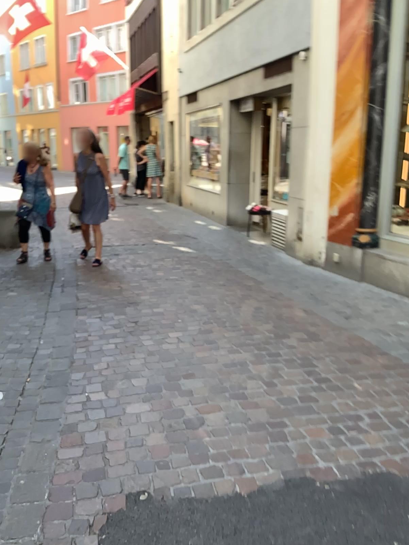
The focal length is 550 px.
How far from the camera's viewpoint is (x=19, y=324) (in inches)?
174

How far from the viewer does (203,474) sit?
2.36 m

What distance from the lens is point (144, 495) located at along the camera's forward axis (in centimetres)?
222

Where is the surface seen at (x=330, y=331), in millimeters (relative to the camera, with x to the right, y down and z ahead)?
(989, 468, 4308)

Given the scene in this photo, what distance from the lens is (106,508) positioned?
2.14 meters

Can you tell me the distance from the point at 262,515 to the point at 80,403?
133 cm

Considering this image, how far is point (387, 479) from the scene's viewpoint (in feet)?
7.66

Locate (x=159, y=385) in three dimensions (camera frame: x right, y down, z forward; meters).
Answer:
(-0.27, 0.68, 3.26)

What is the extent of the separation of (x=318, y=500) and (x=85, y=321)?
2769 millimetres

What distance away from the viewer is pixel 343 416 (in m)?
2.90

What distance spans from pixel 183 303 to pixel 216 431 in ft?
7.62

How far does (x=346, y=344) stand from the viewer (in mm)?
4035

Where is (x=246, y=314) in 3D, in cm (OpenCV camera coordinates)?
(36, 36, 468)

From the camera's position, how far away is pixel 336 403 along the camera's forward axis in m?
3.06

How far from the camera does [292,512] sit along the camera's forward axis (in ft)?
6.90
